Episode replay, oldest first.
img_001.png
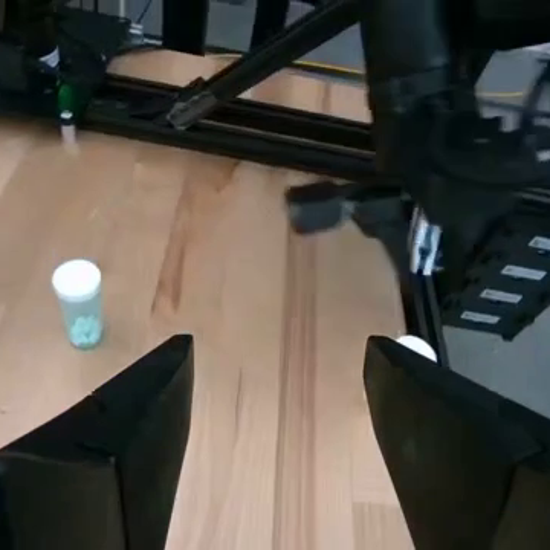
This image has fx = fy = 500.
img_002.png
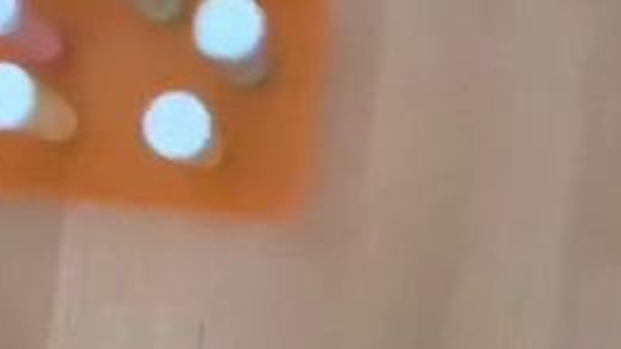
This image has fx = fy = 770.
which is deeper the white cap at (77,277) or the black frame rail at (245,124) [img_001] the black frame rail
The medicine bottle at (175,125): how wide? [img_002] 28 mm
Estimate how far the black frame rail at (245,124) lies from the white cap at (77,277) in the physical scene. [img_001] 280 mm
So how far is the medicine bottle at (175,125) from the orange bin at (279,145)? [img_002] 73 mm
